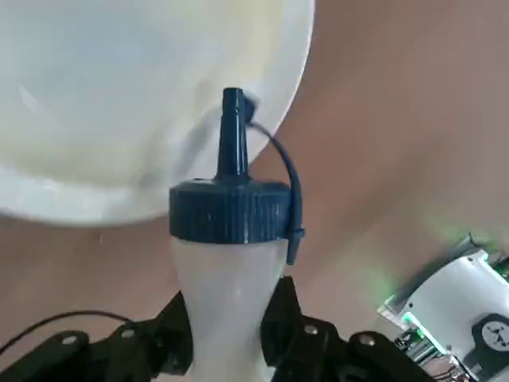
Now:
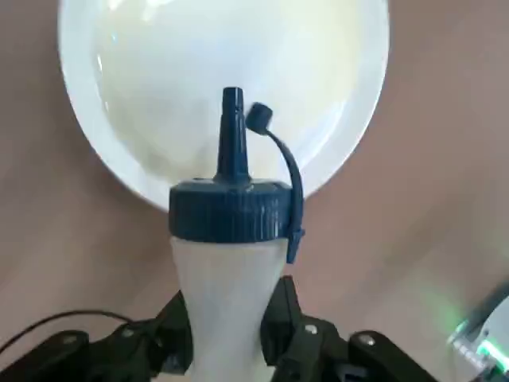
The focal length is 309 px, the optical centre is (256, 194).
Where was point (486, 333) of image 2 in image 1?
[410, 305]
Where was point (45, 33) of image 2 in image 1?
out of view
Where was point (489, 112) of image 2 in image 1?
[437, 95]
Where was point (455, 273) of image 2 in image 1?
[388, 254]
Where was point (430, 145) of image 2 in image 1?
[370, 129]
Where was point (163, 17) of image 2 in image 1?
out of view
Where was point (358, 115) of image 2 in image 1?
[276, 94]
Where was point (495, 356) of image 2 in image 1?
[417, 324]
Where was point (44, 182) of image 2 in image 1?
out of view
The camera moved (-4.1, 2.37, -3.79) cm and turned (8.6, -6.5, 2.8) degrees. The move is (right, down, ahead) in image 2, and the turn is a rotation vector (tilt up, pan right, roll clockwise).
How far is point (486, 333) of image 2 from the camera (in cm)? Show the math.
In image 1: (410, 305)
Lens distortion: small
With the camera's turn undone = (410, 305) rotated by (-8.6, 6.5, -2.8) degrees = (477, 361)
Disparity in y = 361 − 333 = 28 px
Pixels from centre = 361 − 194 = 167 px
Depth = (focal length × move down − pixels from centre × move ahead) / disparity = (309 × 2.37 − 167 × (-3.79)) / 28 = (732.33 − (-632.93)) / 28 = 1365.26 / 28 = 48.8 cm
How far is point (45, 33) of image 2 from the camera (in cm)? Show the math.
In image 1: out of view, so can't triangulate
Estimated depth ≈ 14.5 cm
